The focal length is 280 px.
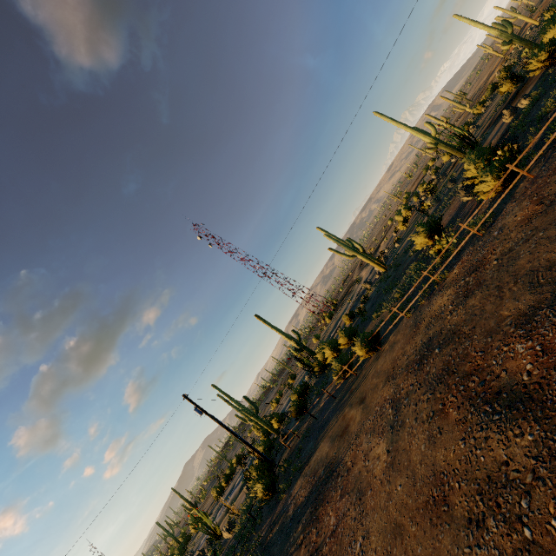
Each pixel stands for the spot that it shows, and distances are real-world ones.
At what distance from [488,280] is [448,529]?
22.6ft

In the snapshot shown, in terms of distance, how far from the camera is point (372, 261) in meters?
31.4

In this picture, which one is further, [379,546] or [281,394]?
[281,394]

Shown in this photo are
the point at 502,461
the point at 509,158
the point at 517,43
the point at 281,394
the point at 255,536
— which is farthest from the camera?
the point at 281,394

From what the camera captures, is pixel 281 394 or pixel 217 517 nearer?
pixel 217 517

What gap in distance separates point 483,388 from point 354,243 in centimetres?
2931

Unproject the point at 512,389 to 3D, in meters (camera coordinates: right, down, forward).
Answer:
(4.44, 2.11, 5.25)

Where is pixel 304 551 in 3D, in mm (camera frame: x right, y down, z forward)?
(894, 9222, 9383)

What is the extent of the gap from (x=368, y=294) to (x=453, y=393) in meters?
26.9

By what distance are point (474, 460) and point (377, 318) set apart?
658 inches

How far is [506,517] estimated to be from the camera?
405cm

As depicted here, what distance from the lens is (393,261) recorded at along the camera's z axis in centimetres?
3238

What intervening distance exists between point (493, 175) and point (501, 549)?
13.0 metres

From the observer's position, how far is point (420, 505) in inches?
224

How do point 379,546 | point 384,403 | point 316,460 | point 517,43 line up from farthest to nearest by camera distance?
point 517,43 > point 316,460 > point 384,403 > point 379,546

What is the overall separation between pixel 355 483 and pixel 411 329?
6.81 m

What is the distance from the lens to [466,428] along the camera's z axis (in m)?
5.72

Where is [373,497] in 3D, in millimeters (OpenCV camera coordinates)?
(2548, 5822, 7379)

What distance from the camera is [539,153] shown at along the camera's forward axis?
10078mm

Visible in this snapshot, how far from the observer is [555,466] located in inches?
151

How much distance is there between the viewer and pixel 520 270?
7336mm

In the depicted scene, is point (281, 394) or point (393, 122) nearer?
point (393, 122)

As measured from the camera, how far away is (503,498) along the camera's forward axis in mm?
4242
